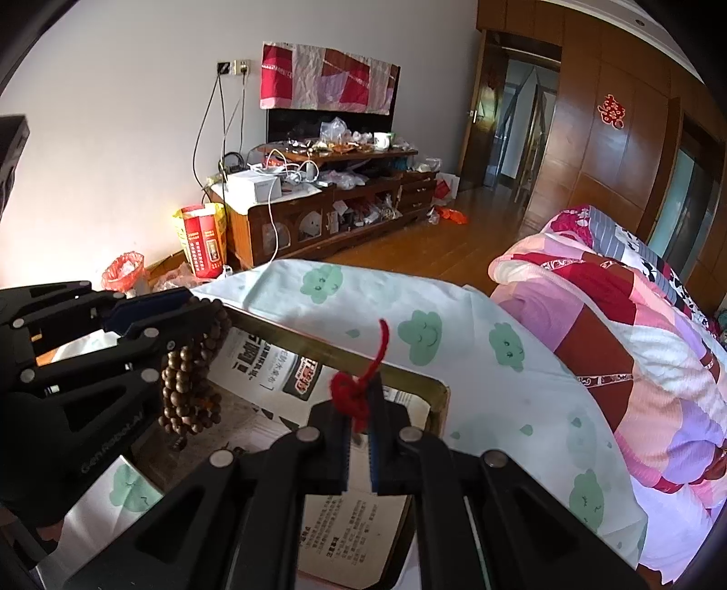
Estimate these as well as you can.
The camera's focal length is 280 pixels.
Which is the more distant of the cluttered wooden TV cabinet @ column 327, row 209 and the red box @ column 202, row 245? the cluttered wooden TV cabinet
Depth-wise, how much farther is pixel column 512, row 234 than pixel column 382, row 199? Round it. 58 cm
Relative to the camera, is pixel column 251, row 191 farther off than the open gold-rimmed metal tin @ column 443, row 400? (yes/no) yes
dist the cluttered wooden TV cabinet @ column 327, row 209 to the open gold-rimmed metal tin @ column 443, row 400? Round it. 127 cm
In this picture, how far from the camera is pixel column 341, row 108? Round it. 124 cm
